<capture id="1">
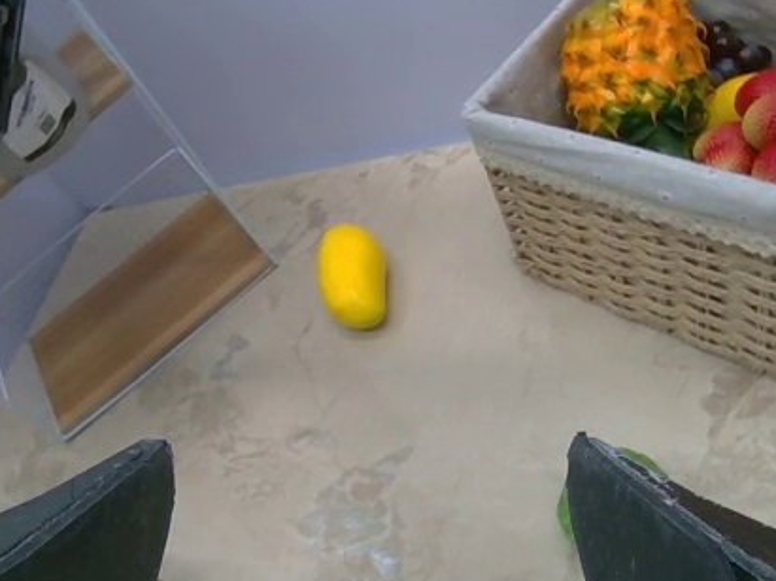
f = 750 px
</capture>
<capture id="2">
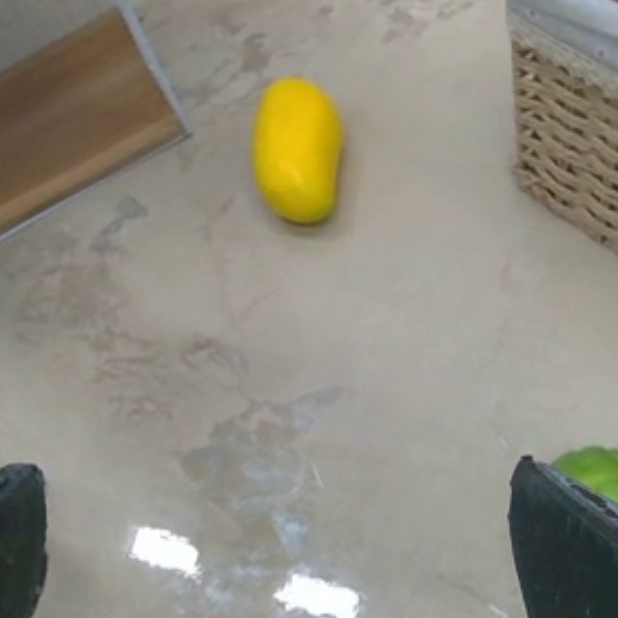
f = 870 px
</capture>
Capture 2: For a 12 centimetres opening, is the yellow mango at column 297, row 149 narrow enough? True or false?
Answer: True.
